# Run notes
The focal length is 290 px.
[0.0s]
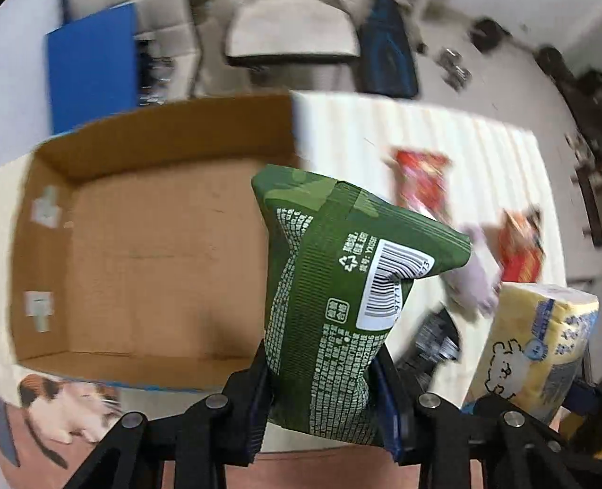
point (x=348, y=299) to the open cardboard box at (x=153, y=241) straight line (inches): 11.2
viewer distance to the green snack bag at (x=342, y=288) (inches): 3.1
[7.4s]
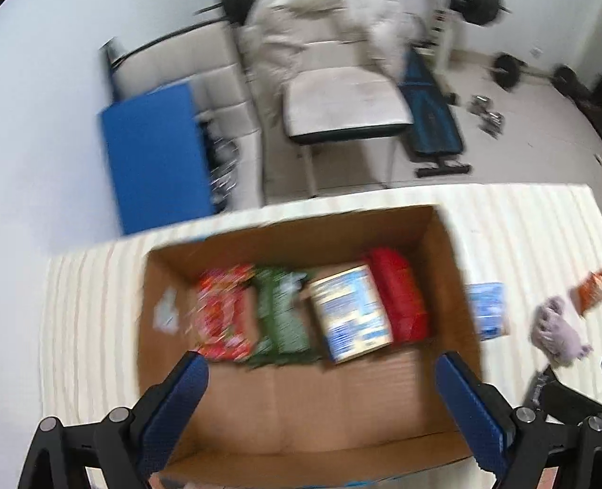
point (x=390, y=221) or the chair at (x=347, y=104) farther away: chair at (x=347, y=104)
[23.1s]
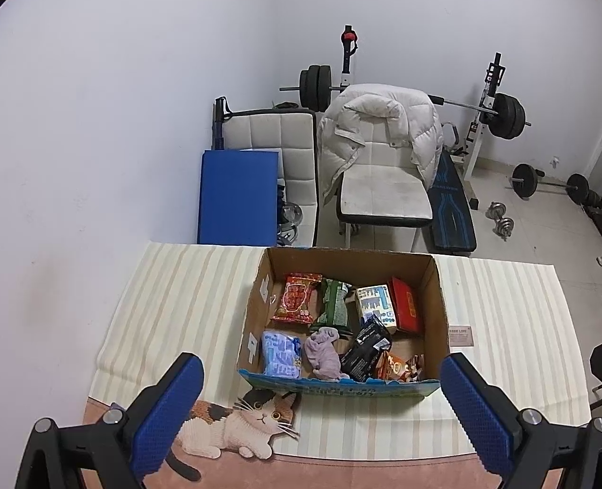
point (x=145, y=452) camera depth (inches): 2.4
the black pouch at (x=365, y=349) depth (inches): 17.7
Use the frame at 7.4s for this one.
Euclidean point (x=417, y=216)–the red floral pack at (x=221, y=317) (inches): 9.5
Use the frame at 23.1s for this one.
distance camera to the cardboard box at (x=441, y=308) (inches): 16.8
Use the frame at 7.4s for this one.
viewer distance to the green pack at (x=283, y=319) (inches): 11.6
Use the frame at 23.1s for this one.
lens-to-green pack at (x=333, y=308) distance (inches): 20.1
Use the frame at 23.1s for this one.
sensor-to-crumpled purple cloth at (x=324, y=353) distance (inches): 17.9
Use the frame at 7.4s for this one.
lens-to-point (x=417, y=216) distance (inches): 11.0
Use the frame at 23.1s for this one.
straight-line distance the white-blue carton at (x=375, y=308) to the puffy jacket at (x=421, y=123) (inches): 39.9
